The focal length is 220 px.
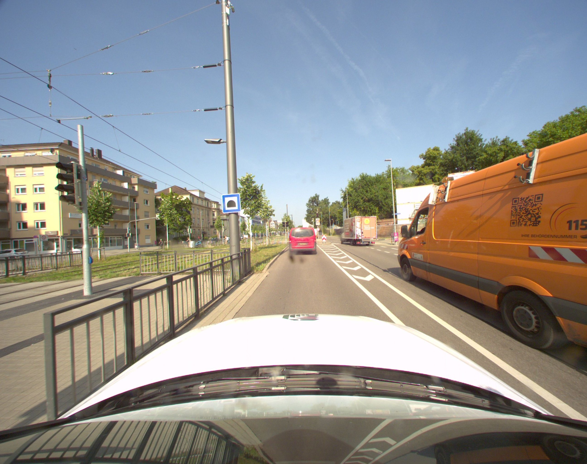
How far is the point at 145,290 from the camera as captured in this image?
6.25m

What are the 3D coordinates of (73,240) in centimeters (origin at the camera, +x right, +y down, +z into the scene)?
(-3742, 166, 3676)

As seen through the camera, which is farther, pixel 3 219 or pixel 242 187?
pixel 3 219

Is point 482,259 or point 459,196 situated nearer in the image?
point 482,259

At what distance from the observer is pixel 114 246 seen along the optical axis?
144 feet

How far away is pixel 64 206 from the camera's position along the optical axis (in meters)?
34.5

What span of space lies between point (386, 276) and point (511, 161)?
4.62 metres

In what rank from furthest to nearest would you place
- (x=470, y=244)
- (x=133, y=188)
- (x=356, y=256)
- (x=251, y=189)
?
(x=133, y=188) → (x=251, y=189) → (x=356, y=256) → (x=470, y=244)

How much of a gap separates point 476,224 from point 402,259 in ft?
10.7

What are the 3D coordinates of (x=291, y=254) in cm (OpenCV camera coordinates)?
(-39, 161, 1474)

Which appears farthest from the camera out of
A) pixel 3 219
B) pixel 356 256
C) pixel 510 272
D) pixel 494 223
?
pixel 3 219

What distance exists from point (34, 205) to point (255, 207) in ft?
135

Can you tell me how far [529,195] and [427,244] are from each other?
8.37 feet

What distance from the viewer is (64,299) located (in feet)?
18.4

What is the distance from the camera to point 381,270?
322 inches

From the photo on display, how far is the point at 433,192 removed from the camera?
492cm

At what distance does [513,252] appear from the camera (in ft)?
9.83

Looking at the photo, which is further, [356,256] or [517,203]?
[356,256]

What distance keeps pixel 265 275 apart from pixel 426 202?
557 centimetres

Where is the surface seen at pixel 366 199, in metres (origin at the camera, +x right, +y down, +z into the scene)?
(17.45, -7.88, 55.63)

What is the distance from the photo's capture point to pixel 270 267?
9.60m

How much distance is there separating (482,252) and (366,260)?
765 centimetres

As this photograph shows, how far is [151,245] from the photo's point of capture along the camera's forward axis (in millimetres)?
52084
